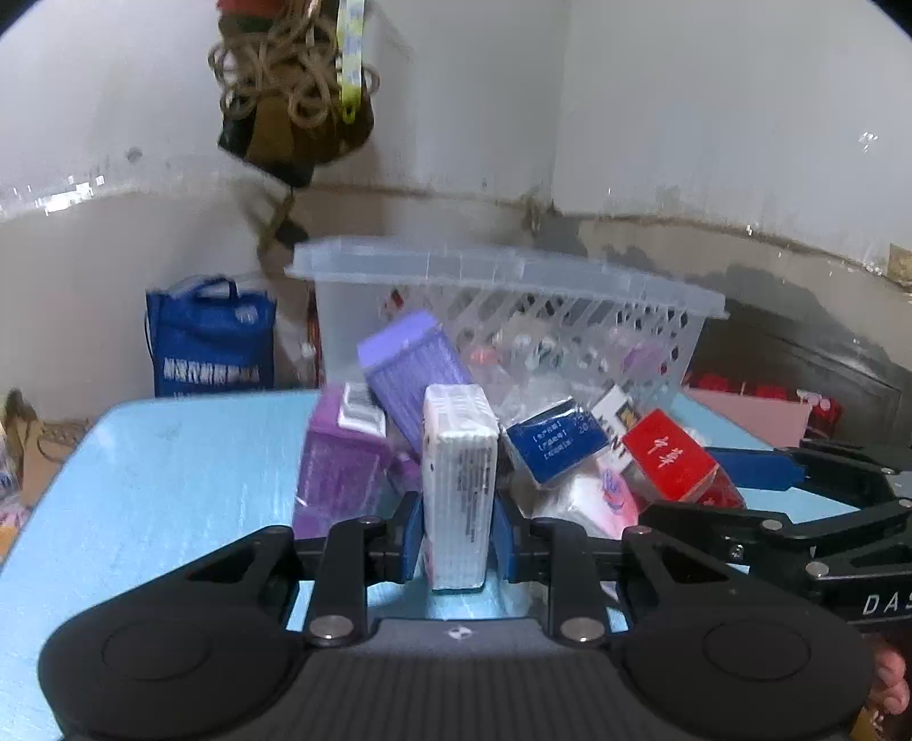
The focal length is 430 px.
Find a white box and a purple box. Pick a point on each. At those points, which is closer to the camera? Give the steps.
White box: at (460, 423), depth ≈ 13.6 cm
Purple box: at (410, 356), depth ≈ 16.9 cm
Comparison: 13.6 < 16.9
Answer: white box
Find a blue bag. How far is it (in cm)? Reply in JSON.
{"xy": [210, 343], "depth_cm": 67.1}
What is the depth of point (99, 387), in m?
0.653
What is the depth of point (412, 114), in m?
0.886
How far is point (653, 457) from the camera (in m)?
0.155
